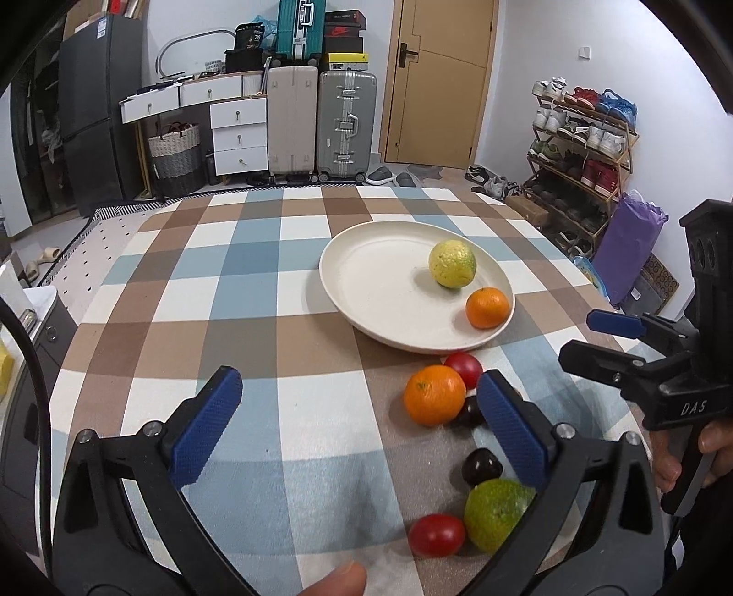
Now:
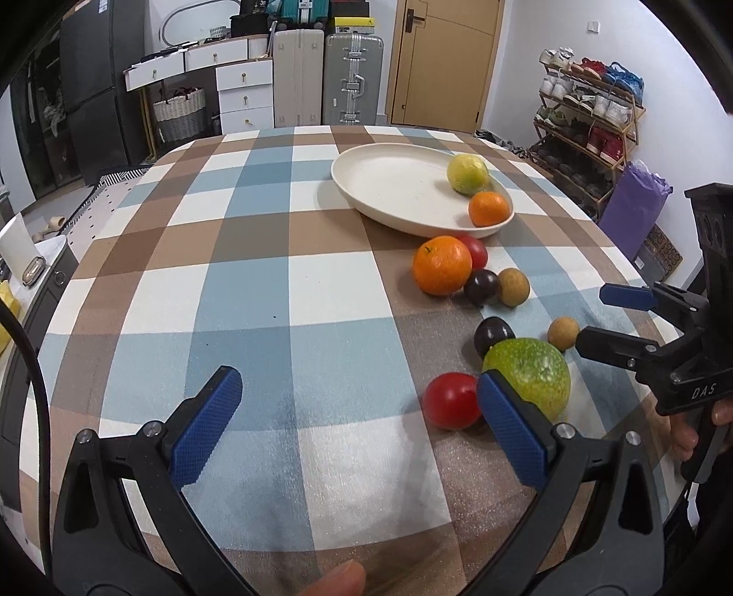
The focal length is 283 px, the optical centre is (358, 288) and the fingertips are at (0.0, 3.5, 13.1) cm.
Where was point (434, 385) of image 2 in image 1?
[419, 524]
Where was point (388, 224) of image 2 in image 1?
[381, 340]
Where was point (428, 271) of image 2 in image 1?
[420, 409]
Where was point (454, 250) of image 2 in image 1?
[447, 384]
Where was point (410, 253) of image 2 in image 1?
[403, 372]
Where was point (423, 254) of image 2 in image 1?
[415, 388]
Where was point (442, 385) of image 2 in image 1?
[427, 527]
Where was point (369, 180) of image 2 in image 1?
[360, 272]
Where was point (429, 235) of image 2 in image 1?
[423, 354]
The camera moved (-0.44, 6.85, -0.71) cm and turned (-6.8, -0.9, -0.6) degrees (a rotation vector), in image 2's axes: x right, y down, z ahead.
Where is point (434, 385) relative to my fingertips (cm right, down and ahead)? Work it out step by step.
Same point in image 1: (419, 524)
Lens distortion: too large to triangulate
Depth by eye ≈ 12.7 cm
Right of the camera ≈ 3.6 cm
Down from the camera ≈ 4.7 cm
Offset = (right, down, depth) - fingertips = (3.6, 4.7, 12.7) - (0.0, 3.5, 13.1) = (3.6, 1.2, -0.4) cm
Is that point where the fingertips would close? maybe
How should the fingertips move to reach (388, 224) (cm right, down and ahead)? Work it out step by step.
Same point in image 1: (381, 340)
Lens distortion: small
Without the rotation = (381, 340) rotated by (6.8, 0.9, 0.6) degrees = (385, 306)
Shift in y = 306 - 224 = 82 px
Pixels from centre = 306 - 288 = 18 px
Depth = (focal length * move down - pixels from centre * move ahead) / shift = (283 * 6.85 - 18 * (-0.71)) / 82 = (1938.55 - (-12.78)) / 82 = 1951.33 / 82 = 23.8 cm
Right of the camera = (x - centre x) * depth / focal length = (388 - 358) * 23.8 / 283 = 2.5 cm
Down from the camera = (y - centre y) * depth / focal length = (224 - 288) * 23.8 / 283 = -5.4 cm
Offset = (right, down, depth) - fingertips = (2.5, -5.4, 23.8) - (0.0, 3.5, 13.1) = (2.5, -8.9, 10.7) cm
Is that point where the fingertips would close? no
